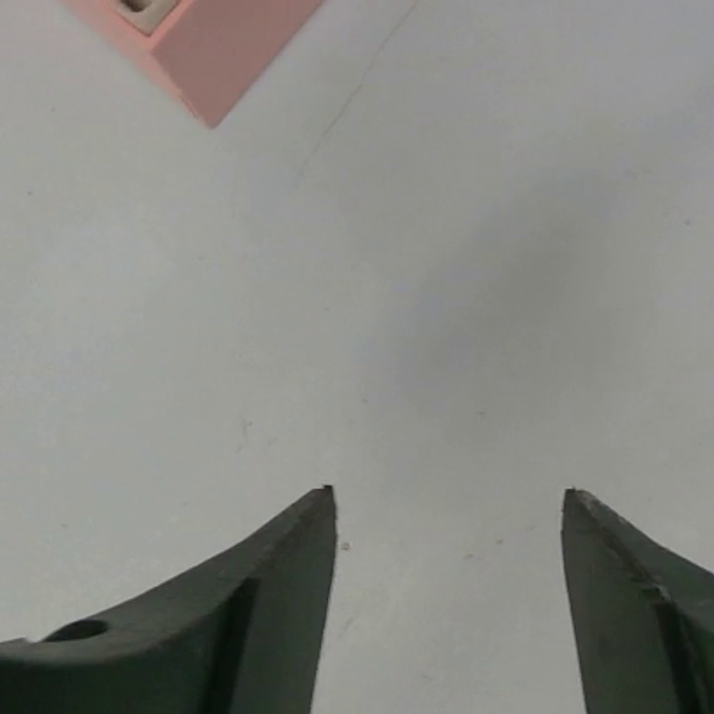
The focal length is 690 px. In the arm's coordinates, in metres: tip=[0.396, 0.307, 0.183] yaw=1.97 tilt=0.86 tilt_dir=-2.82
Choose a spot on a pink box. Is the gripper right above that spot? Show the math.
Pink box: at (203, 48)
Where the gripper would land: (419, 449)
Gap right in the image ~ -0.079 m
Gap up in the image ~ 0.147 m
Image right, in the arm's axes = (cos(yaw), sin(yaw)) = (cos(1.97), sin(1.97)) = (-0.389, 0.921)
Image up, in the arm's axes = (-sin(yaw), cos(yaw)) = (-0.921, -0.389)
Move = gap right * image right + gap up * image up = -0.079 * (-0.389, 0.921) + 0.147 * (-0.921, -0.389) = (-0.105, -0.130) m
Goal = tip + move = (0.396, 0.307) + (-0.105, -0.130) = (0.291, 0.177) m
Length of the move = sqrt((-0.105)**2 + (-0.130)**2) = 0.167 m
Lined up (within 0.02 m)? 0.167 >= 0.02, so no
